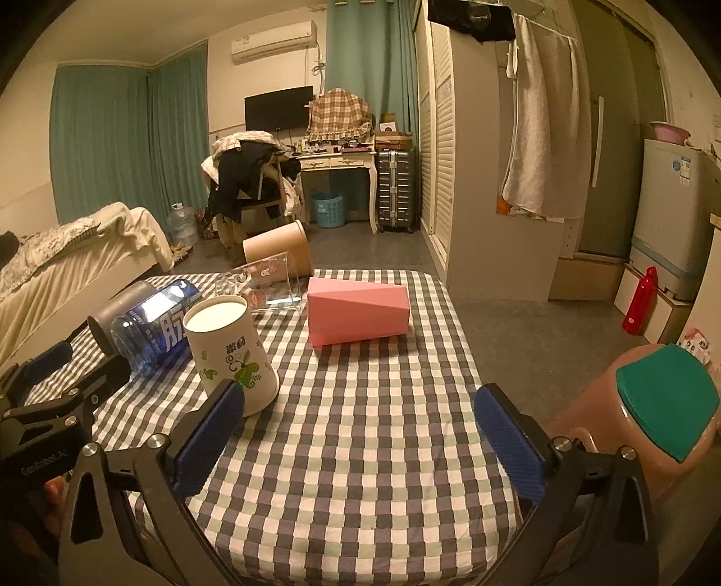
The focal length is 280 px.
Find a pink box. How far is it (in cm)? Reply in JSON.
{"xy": [358, 311], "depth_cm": 25.8}
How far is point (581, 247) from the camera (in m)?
1.15
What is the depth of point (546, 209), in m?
1.01
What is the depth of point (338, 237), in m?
2.27
